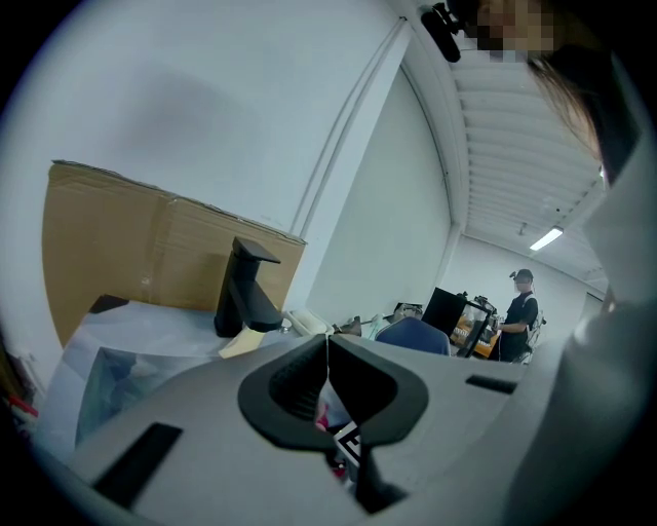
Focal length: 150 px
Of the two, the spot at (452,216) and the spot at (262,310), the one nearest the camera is the spot at (262,310).
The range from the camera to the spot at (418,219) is 1.470 m.
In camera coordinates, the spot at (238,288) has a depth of 0.197 m.
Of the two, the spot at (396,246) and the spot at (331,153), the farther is the spot at (396,246).
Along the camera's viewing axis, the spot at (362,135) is 0.416 m out.
